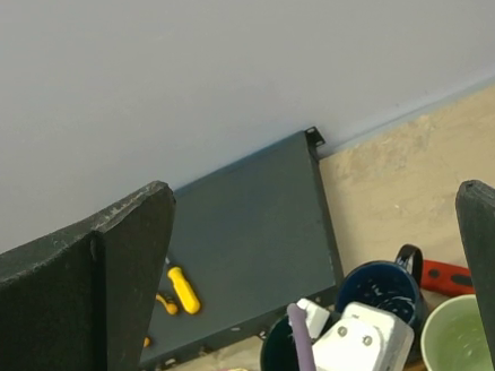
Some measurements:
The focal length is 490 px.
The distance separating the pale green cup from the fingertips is 40.6 cm.
